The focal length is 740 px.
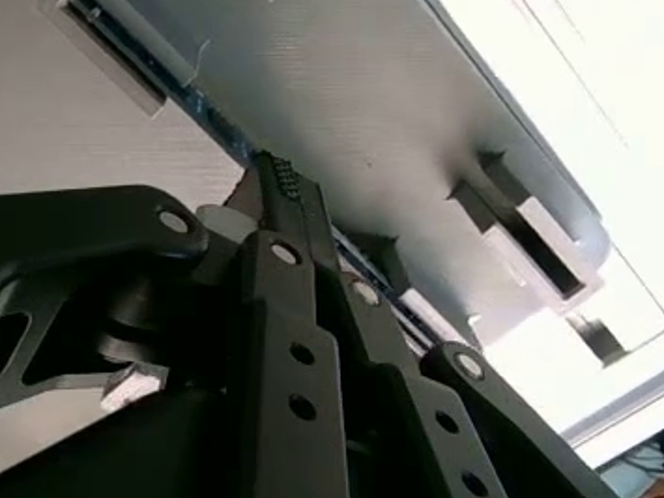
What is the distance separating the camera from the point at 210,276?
0.381 feet

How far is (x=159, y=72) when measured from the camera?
0.510ft

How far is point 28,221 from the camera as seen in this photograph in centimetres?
9.6

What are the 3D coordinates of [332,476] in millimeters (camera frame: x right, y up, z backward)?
(0, -24, -79)

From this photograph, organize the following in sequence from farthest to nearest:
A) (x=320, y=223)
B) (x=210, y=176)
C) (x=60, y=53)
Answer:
(x=210, y=176) > (x=60, y=53) > (x=320, y=223)

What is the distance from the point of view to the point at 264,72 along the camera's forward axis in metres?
0.18

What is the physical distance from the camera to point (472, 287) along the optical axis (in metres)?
0.22

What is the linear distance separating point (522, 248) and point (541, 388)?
0.08 metres

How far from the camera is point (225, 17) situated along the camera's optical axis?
0.18 meters

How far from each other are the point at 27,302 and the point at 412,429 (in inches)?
2.04

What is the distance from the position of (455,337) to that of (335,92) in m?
0.07

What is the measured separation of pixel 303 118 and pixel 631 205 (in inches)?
3.84

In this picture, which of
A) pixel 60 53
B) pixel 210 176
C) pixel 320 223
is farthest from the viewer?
pixel 210 176

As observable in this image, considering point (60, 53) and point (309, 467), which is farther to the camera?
point (60, 53)

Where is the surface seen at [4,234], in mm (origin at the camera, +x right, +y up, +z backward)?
(-42, 2, -91)

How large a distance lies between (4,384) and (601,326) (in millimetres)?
196

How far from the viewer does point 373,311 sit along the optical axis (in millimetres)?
126

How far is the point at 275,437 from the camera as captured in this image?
7.9 centimetres

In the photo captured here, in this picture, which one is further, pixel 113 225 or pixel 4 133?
pixel 4 133

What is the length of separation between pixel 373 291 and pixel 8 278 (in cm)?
6.7

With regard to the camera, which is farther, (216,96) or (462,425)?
(216,96)

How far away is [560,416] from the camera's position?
0.26 m

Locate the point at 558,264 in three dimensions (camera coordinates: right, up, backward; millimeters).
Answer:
(56, -4, -195)
